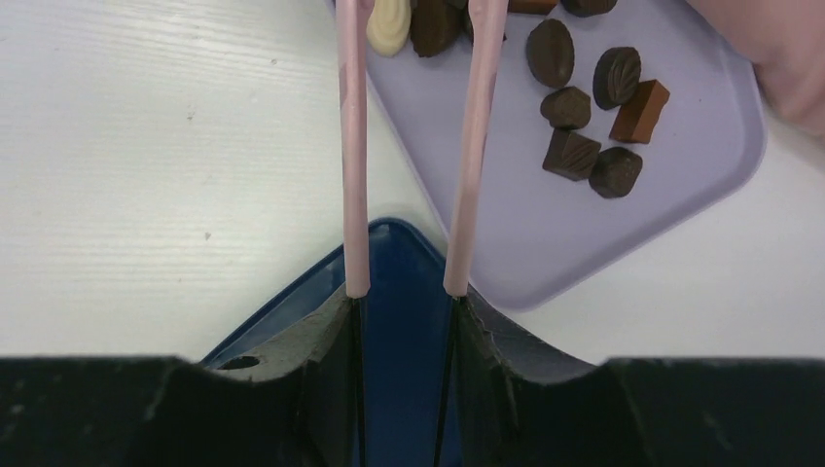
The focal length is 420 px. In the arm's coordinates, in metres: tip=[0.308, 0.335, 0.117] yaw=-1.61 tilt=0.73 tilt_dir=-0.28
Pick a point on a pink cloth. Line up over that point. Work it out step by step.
Pink cloth: pixel (771, 28)
Where the gripper would land: (370, 231)
Gap right in the picture ≈ 0.210 m
Gap up in the picture ≈ 0.111 m
Picture right, in the arm's axes = (cos(yaw), sin(yaw)) = (cos(-1.61), sin(-1.61)) = (-0.039, -0.999)
Picture up, in the arm's axes = (-sin(yaw), cos(yaw)) = (0.999, -0.039)
Move = gap right × picture right + gap up × picture up = 0.210 × (-0.039, -0.999) + 0.111 × (0.999, -0.039) = (0.103, -0.214) m
New position = tip + move = (0.308, 0.335) + (0.103, -0.214) = (0.411, 0.121) m
Distance to move = √(0.103² + (-0.214)²) = 0.237 m
Lined up before moving (within 0.02 m)? 0.237 ≥ 0.02, so no
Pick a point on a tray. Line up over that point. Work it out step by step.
Tray: pixel (556, 233)
Where the gripper would land: (370, 231)
Gap right in the picture ≈ 0.120 m
Gap up in the picture ≈ -0.004 m
Picture right, in the arm's axes = (cos(yaw), sin(yaw)) = (cos(-1.61), sin(-1.61)) = (-0.039, -0.999)
Picture up, in the arm's axes = (-sin(yaw), cos(yaw)) = (0.999, -0.039)
Move = gap right × picture right + gap up × picture up = 0.120 × (-0.039, -0.999) + (-0.004) × (0.999, -0.039) = (-0.009, -0.120) m
New position = tip + move = (0.308, 0.335) + (-0.009, -0.120) = (0.299, 0.215) m
Distance to move = √((-0.009)² + (-0.120)²) = 0.120 m
Lined up before moving (within 0.02 m)? 0.120 ≥ 0.02, so no
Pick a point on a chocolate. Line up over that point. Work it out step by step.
Chocolate: pixel (617, 75)
Where the gripper would land: (370, 231)
Gap right in the picture ≈ 0.143 m
Gap up in the picture ≈ 0.091 m
Picture right, in the arm's axes = (cos(yaw), sin(yaw)) = (cos(-1.61), sin(-1.61)) = (-0.039, -0.999)
Picture up, in the arm's axes = (-sin(yaw), cos(yaw)) = (0.999, -0.039)
Move = gap right × picture right + gap up × picture up = 0.143 × (-0.039, -0.999) + 0.091 × (0.999, -0.039) = (0.085, -0.146) m
New position = tip + move = (0.308, 0.335) + (0.085, -0.146) = (0.393, 0.189) m
Distance to move = √(0.085² + (-0.146)²) = 0.169 m
Lined up before moving (within 0.02 m)? 0.169 ≥ 0.02, so no
